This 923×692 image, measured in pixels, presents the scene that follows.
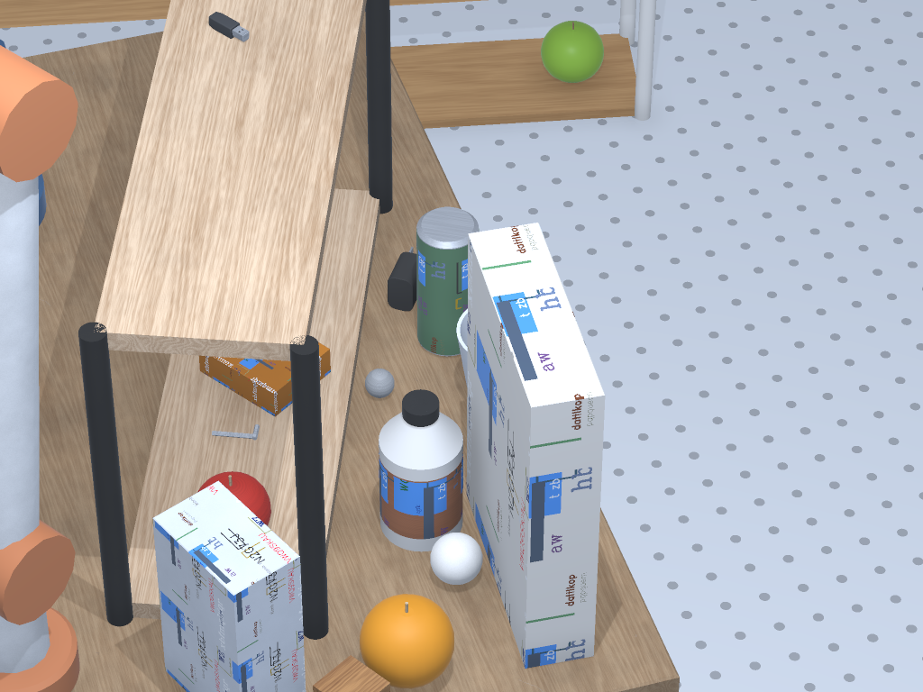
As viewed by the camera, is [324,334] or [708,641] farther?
[708,641]

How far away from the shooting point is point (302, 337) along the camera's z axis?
8.526 feet

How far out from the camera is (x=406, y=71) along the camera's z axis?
4480mm

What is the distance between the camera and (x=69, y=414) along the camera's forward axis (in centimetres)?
298.8

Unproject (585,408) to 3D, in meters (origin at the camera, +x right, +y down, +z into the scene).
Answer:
(0.092, 0.047, 2.594)

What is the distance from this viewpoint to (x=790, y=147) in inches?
172.99

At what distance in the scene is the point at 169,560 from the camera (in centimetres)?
266.8

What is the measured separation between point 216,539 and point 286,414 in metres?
0.337

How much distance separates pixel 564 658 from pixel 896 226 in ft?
5.306

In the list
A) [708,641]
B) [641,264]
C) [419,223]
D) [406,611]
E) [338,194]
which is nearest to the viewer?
[406,611]

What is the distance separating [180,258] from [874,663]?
1357 millimetres

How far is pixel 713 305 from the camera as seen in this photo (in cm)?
418.3

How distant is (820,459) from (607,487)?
249mm

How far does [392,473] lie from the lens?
2823 millimetres

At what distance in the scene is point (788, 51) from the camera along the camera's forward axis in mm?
4532

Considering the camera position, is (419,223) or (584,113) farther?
(584,113)

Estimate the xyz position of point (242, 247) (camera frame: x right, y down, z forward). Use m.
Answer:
(-0.167, -0.076, 2.671)
